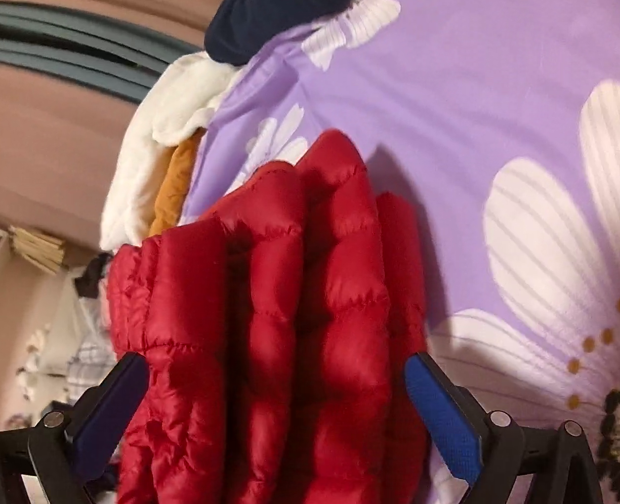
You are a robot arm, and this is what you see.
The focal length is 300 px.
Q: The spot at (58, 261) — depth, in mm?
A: Looks like 1400 mm.
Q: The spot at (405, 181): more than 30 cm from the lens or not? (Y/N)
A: N.
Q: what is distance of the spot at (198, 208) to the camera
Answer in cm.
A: The camera is 55.4 cm from the spot at (198, 208).
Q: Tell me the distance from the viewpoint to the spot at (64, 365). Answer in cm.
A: The depth is 106.8 cm.
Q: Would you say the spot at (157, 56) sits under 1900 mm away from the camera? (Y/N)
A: Y.
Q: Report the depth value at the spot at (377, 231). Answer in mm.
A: Looks like 133 mm.
